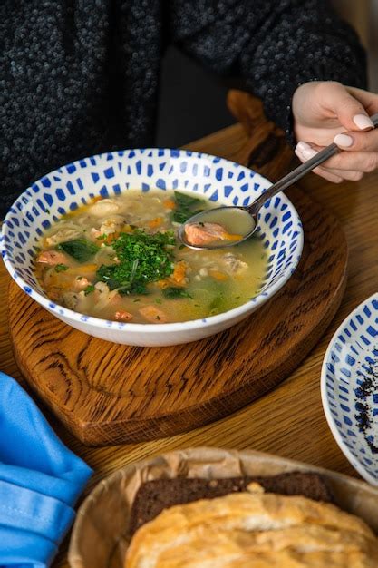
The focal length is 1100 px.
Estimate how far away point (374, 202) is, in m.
0.853
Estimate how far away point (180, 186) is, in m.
0.821
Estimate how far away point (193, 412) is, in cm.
66.6
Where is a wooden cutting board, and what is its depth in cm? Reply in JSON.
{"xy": [197, 367], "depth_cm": 69.3}
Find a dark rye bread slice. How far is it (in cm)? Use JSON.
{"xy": [218, 488], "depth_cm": 57.0}
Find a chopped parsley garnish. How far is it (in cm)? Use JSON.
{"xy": [139, 261], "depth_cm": 73.2}
